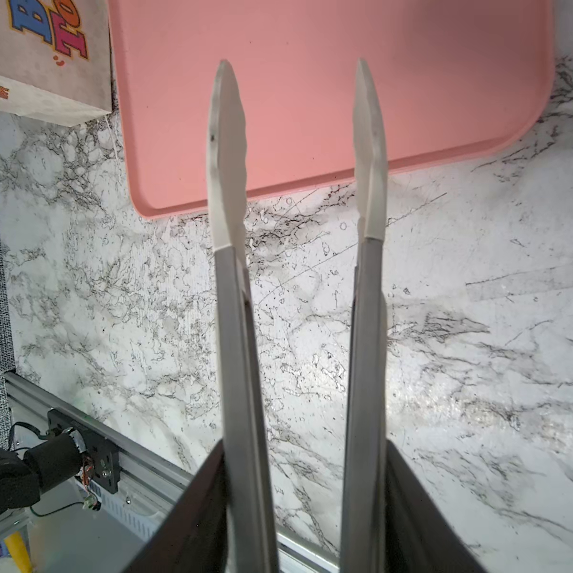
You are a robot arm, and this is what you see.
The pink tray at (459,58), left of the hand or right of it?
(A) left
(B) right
B
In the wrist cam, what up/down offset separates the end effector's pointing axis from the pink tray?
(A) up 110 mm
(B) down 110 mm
A
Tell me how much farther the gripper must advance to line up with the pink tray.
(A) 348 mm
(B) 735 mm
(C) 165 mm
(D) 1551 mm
C
